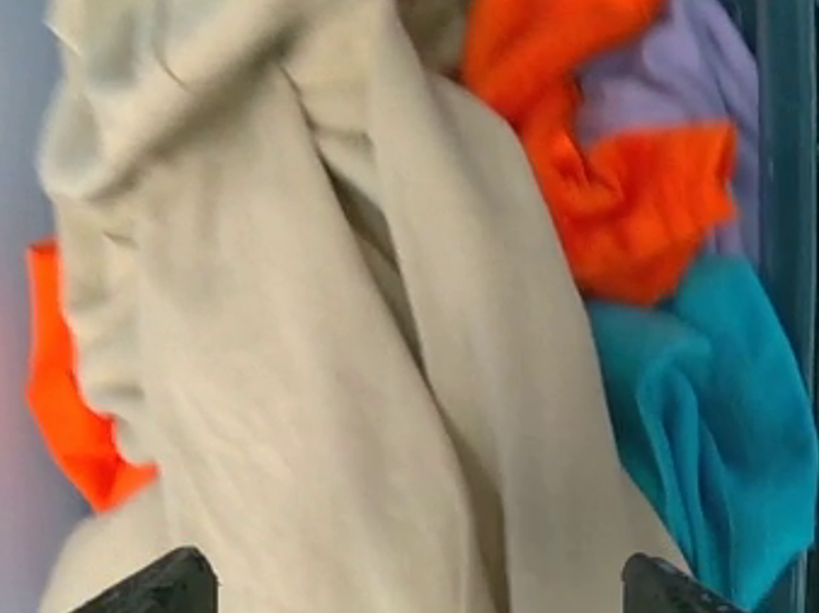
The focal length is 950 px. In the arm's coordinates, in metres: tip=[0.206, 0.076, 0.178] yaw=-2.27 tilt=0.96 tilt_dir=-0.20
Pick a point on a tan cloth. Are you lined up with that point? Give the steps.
Tan cloth: at (325, 318)
Going straight down, the gripper lands at: (551, 529)
Error right in the image ≈ -0.058 m
Error up in the image ≈ 0.043 m
Image right, in the arm's axes = (cos(yaw), sin(yaw)) = (cos(-2.27), sin(-2.27)) = (-0.644, -0.765)
Image up, in the arm's axes = (-sin(yaw), cos(yaw)) = (0.765, -0.644)
Move = error right × image right + error up × image up = -0.058 × (-0.644, -0.765) + 0.043 × (0.765, -0.644) = (0.070, 0.017) m
Goal = tip + move = (0.206, 0.076) + (0.070, 0.017) = (0.276, 0.093) m
Distance to move = √(0.070² + 0.017²) = 0.072 m
Lined up (within 0.02 m)? 0.072 ≥ 0.02, so no
